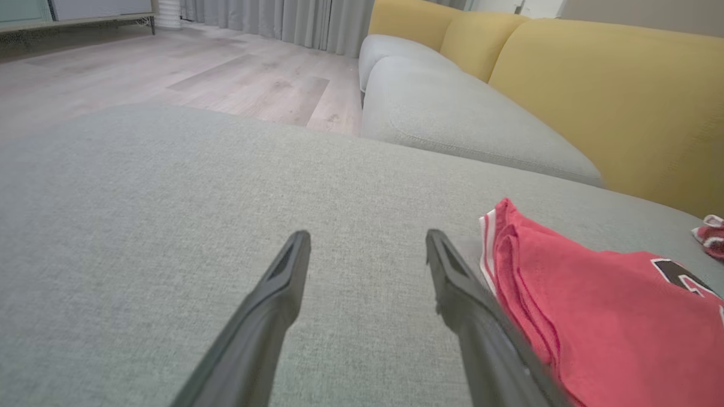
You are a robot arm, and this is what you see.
1. how about the yellow backrest at 612,95, is it farther than 30 cm from the camera
Yes.
2. Determine whether the spot at 84,83 is positioned at a distance of less than 60 cm from the camera.
No.
3. Let me know the depth of the spot at 111,51. [centimeters] No need to be exact. Reply in plain English.
Judging by eye, the spot at 111,51 is 179 cm from the camera.
